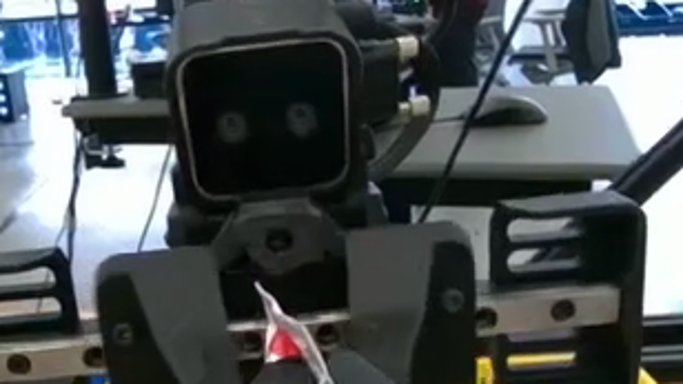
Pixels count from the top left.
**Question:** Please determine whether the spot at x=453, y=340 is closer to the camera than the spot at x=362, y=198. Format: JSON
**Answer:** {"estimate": true}

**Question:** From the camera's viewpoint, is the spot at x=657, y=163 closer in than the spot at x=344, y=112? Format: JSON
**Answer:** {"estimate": false}

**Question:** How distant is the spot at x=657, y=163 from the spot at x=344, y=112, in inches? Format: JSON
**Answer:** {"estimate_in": 13.8}

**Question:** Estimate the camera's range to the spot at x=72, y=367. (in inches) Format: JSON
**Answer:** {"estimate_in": 7.1}

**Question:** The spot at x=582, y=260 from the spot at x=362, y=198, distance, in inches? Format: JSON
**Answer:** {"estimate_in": 2.4}

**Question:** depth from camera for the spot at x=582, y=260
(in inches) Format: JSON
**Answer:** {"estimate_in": 7.9}

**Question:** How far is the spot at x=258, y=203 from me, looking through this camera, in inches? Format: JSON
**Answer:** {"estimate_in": 7.9}

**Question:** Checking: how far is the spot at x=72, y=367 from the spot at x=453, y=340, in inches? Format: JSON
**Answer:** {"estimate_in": 3.9}

